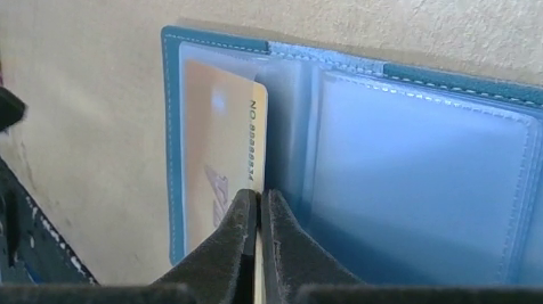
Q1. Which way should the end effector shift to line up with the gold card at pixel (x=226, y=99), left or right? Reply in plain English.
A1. Looks like left.

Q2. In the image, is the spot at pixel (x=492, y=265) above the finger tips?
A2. No.

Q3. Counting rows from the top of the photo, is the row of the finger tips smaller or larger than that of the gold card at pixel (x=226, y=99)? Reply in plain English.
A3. The row number is larger for the finger tips.

